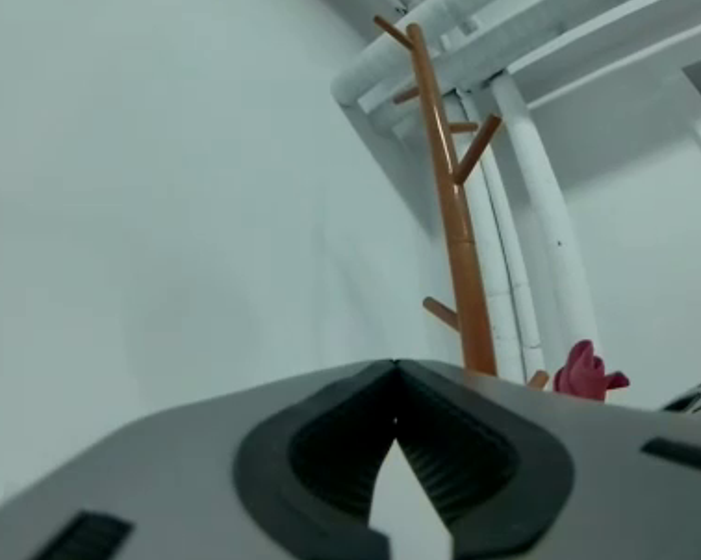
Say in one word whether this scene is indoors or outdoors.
Indoors
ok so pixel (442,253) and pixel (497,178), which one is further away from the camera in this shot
Pixel (442,253).
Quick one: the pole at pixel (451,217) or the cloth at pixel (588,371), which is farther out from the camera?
The pole.
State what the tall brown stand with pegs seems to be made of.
It seems to be made of wood.
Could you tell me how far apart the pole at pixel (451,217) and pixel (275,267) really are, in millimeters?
427 mm.
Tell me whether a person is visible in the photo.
No, there is no person in view.
